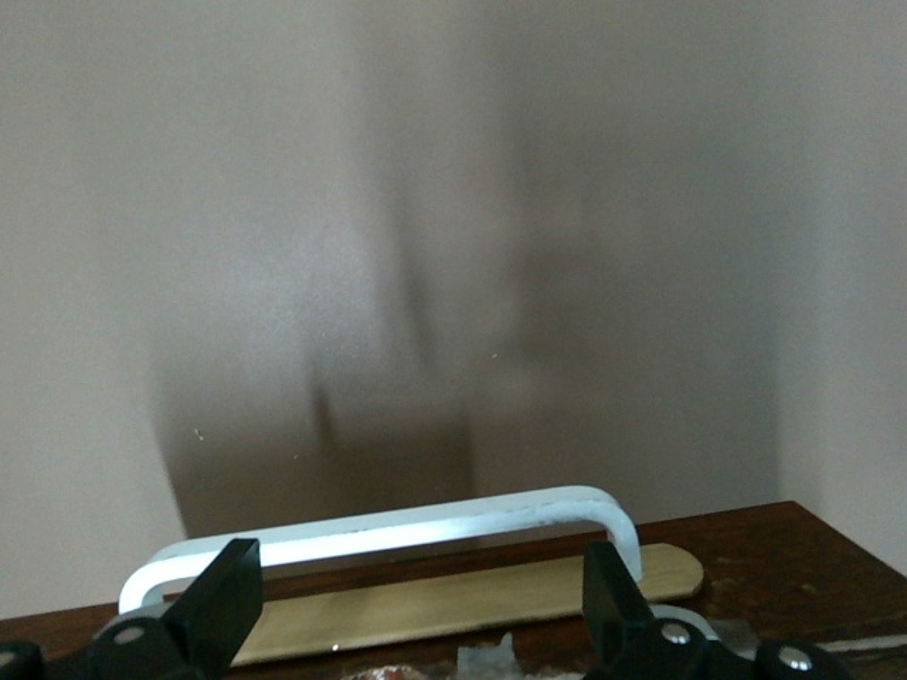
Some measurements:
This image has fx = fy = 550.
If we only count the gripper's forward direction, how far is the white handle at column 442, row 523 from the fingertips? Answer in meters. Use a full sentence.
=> Projected onto the approach axis, the distance from the fingertips to the white handle at column 442, row 523 comes to 0.007m.
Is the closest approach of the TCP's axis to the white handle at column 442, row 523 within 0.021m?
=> Yes.
